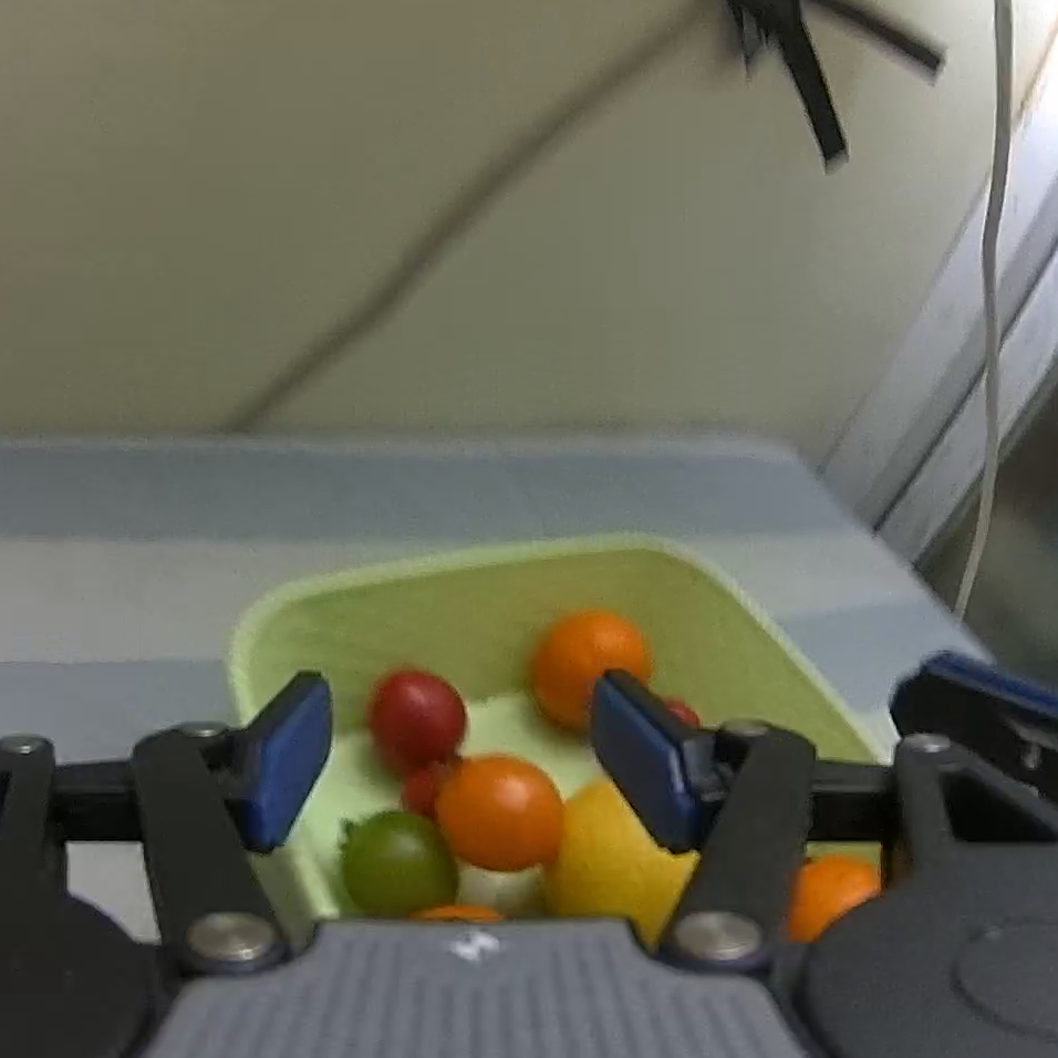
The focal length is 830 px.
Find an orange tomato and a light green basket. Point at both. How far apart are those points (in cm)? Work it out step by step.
Orange tomato: at (585, 644), depth: about 25.2 cm
Light green basket: at (468, 619), depth: about 25.2 cm
Offset across the image: about 3.7 cm
Depth offset = 25.2 - 25.2 = 0.0 cm
Straight-line distance = sqrt(offset across the image^2 + depth offset^2) = sqrt(3.7^2 + 0.0^2) = 3.7 cm
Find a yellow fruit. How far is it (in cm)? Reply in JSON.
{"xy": [610, 869], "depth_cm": 17.5}
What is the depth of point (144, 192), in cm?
27.7
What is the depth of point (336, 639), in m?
0.225
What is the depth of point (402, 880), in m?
0.179
